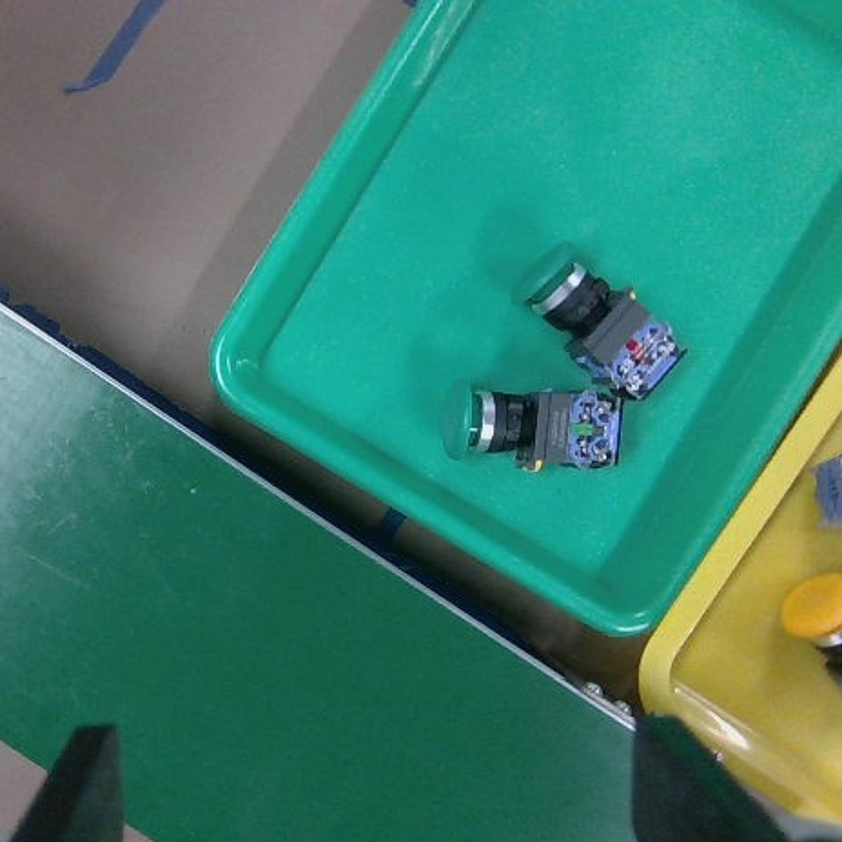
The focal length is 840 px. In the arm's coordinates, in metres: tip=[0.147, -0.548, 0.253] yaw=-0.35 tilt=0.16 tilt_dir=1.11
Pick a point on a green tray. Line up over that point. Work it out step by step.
Green tray: at (694, 144)
Going straight down, the gripper lands at: (332, 597)
Gap right in the picture ≈ 0.187 m
Gap up in the picture ≈ 0.210 m
Picture right, in the arm's axes = (cos(yaw), sin(yaw)) = (cos(-0.35), sin(-0.35)) = (0.939, -0.343)
Picture up, in the arm's axes = (-sin(yaw), cos(yaw)) = (0.343, 0.939)
Move = gap right × picture right + gap up × picture up = 0.187 × (0.939, -0.343) + 0.210 × (0.343, 0.939) = (0.248, 0.133) m
Goal = tip + move = (0.147, -0.548) + (0.248, 0.133) = (0.395, -0.415) m
Distance to move = √(0.248² + 0.133²) = 0.281 m
Lined up before moving (within 0.02 m)? 0.281 ≥ 0.02, so no
